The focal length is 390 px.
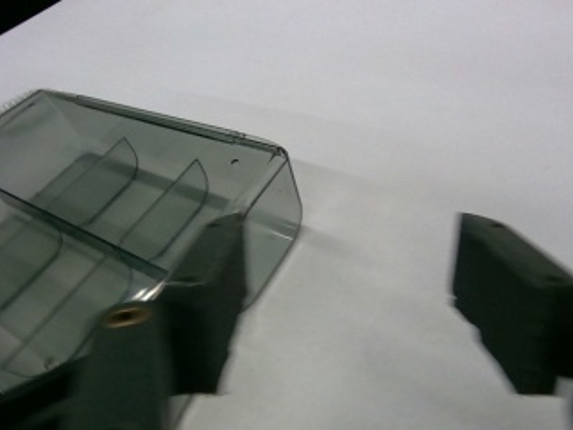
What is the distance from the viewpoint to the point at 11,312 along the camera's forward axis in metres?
0.20

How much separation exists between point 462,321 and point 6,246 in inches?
9.76

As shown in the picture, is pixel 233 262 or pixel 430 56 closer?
pixel 233 262

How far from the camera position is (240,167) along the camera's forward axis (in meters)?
0.19

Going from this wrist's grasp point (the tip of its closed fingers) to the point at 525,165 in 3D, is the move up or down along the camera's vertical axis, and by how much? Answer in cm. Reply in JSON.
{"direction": "up", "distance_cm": 3.1}

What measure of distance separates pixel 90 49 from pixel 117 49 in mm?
36

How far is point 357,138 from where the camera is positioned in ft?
0.74

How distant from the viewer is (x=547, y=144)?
0.19m

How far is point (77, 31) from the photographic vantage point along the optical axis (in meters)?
0.44

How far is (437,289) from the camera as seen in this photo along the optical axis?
156 millimetres

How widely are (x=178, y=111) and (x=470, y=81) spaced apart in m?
0.20

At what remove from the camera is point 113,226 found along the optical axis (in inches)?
8.86

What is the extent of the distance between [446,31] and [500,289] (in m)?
0.26

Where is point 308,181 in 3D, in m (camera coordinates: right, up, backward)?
(0.013, 0.018, -0.212)

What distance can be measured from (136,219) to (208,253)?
0.512 feet

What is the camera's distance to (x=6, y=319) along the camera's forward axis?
201 millimetres

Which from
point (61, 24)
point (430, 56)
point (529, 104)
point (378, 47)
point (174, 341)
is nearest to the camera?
point (174, 341)

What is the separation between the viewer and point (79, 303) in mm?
195

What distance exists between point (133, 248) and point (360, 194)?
122 mm

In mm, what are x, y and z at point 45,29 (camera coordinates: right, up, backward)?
(-279, 215, -472)

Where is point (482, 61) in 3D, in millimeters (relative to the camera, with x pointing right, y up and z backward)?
(127, 99, -241)

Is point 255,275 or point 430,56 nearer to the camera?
point 255,275

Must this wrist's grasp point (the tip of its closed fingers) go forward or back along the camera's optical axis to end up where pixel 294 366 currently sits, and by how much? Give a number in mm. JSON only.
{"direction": "forward", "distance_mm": 40}

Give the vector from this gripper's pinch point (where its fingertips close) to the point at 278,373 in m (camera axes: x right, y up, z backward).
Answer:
(-0.020, -0.055, -0.040)

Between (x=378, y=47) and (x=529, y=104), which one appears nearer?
(x=529, y=104)

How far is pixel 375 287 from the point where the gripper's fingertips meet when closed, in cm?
6.1

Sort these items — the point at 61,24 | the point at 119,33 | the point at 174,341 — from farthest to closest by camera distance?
the point at 61,24 > the point at 119,33 > the point at 174,341
